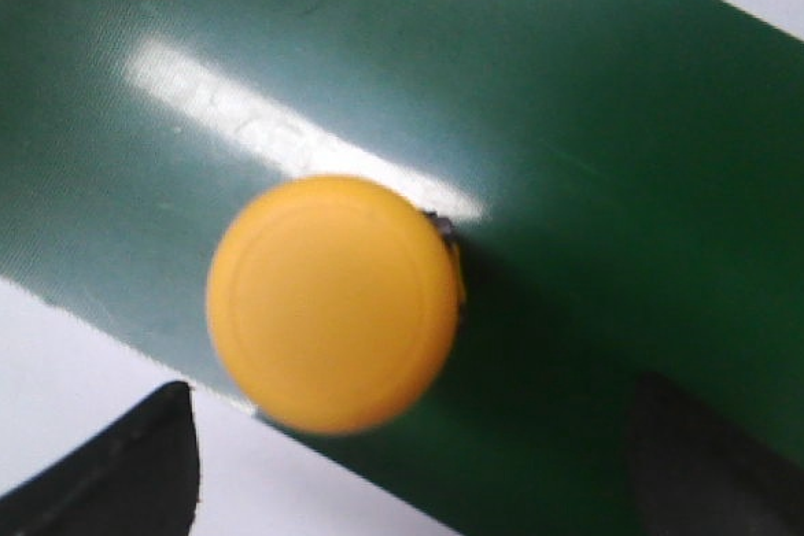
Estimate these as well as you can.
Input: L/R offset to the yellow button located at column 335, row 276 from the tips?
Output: 0.5in to the left.
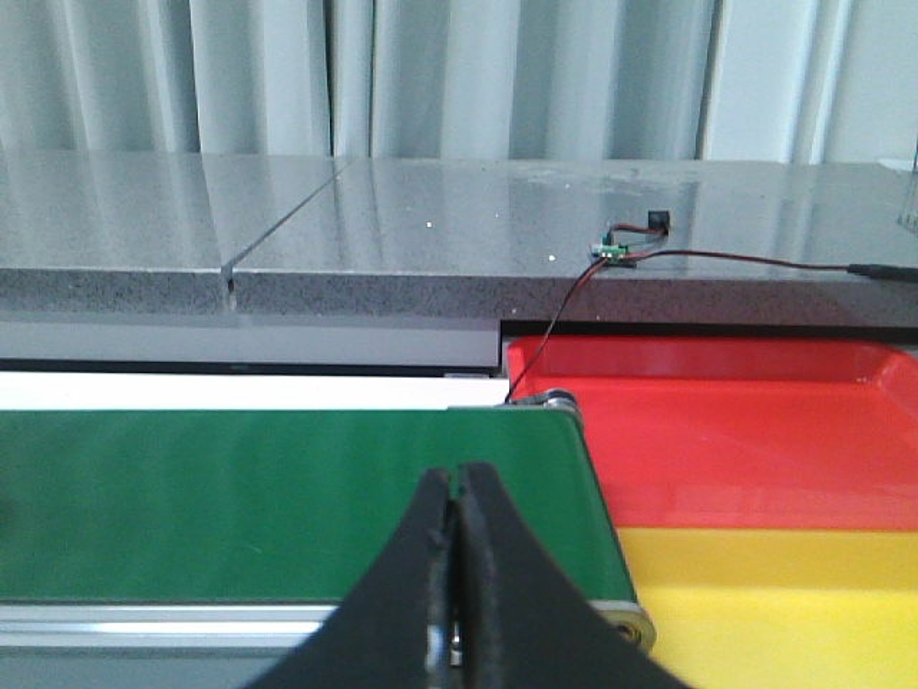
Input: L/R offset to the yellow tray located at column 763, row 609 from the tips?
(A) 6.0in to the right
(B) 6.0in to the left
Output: A
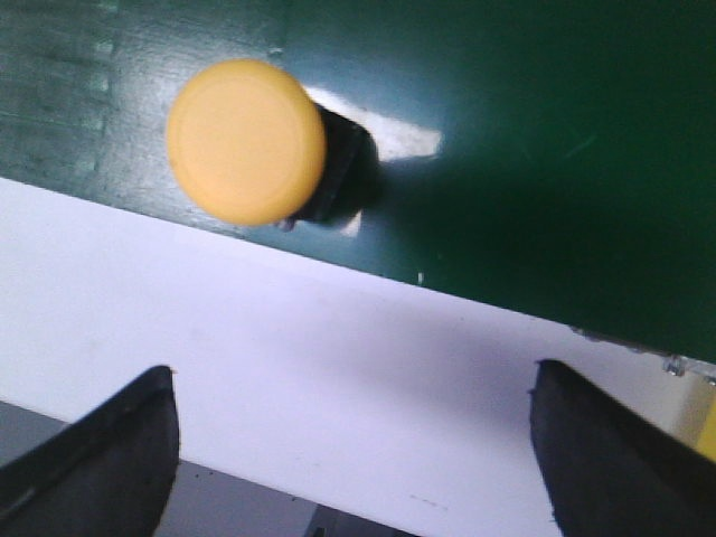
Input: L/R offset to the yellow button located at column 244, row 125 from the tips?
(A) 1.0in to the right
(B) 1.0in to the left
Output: B
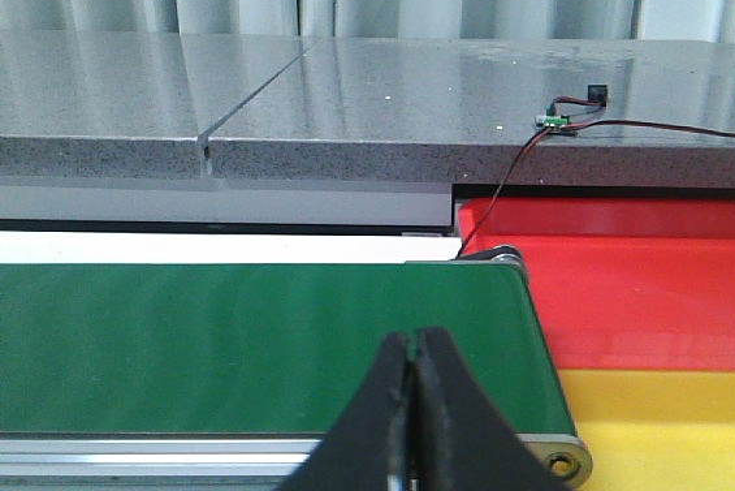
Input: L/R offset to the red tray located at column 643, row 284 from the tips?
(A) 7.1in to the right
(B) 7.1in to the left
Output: A
